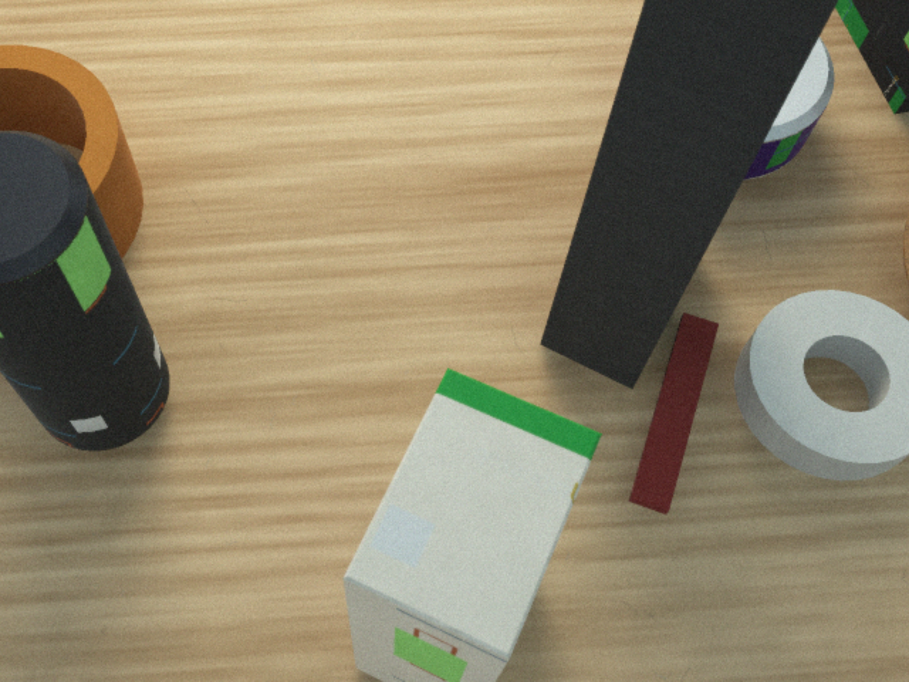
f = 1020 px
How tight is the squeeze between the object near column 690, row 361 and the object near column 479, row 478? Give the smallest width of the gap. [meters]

about 0.043 meters

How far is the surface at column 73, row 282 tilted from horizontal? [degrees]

about 90°

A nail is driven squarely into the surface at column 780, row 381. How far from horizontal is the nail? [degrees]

about 90°

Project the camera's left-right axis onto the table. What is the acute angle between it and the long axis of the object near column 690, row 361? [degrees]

about 71°

